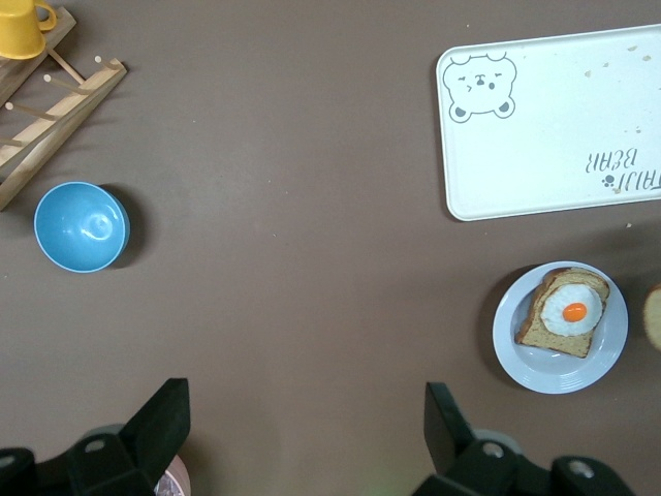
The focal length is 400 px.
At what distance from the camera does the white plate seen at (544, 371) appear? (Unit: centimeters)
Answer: 65.6 centimeters.
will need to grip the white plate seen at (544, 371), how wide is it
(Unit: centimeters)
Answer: 21.8 centimeters.
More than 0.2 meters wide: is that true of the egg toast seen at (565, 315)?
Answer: No.
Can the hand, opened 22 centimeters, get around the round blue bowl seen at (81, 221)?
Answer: Yes.
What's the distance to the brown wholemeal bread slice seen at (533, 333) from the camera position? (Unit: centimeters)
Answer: 64.1 centimeters.
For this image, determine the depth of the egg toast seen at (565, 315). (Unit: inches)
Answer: 24.4 inches.
